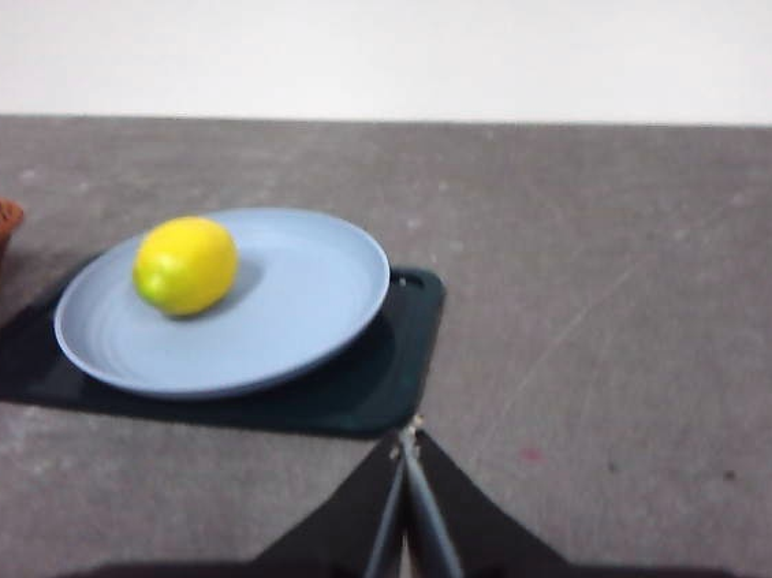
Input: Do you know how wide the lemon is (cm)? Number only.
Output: 5.7
